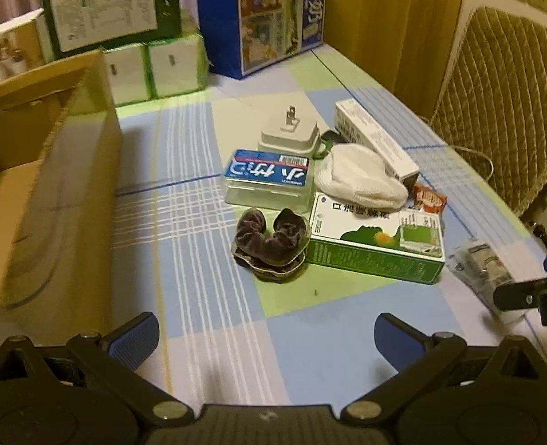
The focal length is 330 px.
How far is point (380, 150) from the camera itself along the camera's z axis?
0.319m

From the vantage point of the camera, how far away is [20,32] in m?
0.335

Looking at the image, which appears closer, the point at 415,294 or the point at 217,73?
the point at 415,294

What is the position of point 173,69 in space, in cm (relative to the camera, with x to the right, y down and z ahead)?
(-15.1, -23.4, 45.1)

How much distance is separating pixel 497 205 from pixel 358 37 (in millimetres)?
602

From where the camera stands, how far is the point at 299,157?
0.329 metres

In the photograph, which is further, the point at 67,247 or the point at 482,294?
the point at 482,294

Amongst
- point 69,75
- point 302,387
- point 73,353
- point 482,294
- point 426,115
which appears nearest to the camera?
point 73,353

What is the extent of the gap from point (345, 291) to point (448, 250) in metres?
0.117

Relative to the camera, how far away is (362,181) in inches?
10.34

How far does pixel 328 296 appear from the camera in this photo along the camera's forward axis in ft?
0.822

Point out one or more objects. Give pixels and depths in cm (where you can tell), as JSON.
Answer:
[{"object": "dark hair tie", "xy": [271, 241]}, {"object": "worktop", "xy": [320, 352], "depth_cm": 21.8}, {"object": "blue-lidded clear case", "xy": [270, 180]}, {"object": "cardboard box", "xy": [67, 201], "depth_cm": 18.3}, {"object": "white plug adapter", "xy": [289, 133], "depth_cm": 35.7}]

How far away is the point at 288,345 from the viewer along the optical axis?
222 millimetres

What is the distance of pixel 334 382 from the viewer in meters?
0.202

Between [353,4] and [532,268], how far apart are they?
69.8cm

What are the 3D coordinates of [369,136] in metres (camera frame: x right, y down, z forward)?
(0.100, -0.090, 0.329)

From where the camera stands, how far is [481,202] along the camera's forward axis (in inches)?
13.15

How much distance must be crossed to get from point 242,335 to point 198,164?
20.9 centimetres
